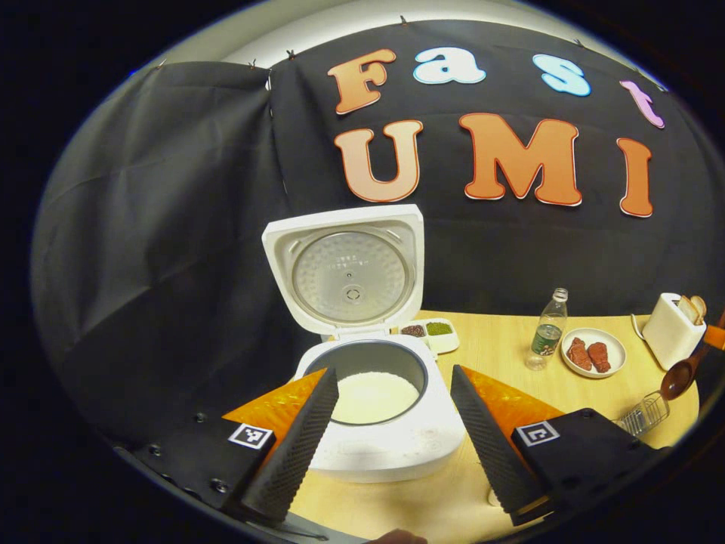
### Checking: how far is the wooden table seen at (504, 355) from the spot at pixel (525, 287)?
27.7cm

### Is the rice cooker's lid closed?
No, the lid is standing open.

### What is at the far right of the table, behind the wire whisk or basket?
It's a white toaster with bread in it.

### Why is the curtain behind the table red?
It's black, not red.

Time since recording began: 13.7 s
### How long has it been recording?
13.7 seconds

